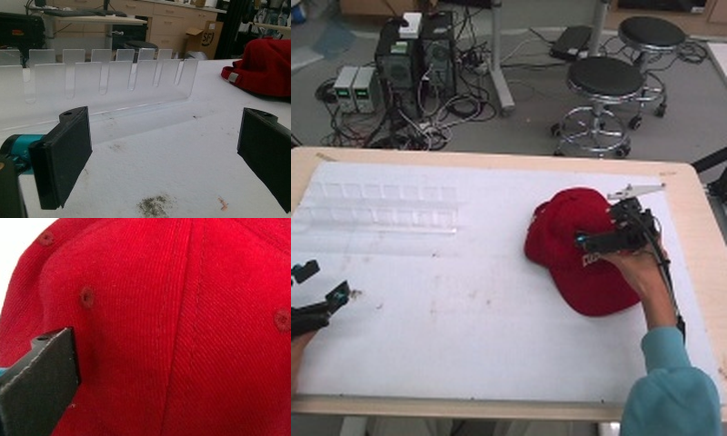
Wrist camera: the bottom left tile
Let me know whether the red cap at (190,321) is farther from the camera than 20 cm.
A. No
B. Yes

A

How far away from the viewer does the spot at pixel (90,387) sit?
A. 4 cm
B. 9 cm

B

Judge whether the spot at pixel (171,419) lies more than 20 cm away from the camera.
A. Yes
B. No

B

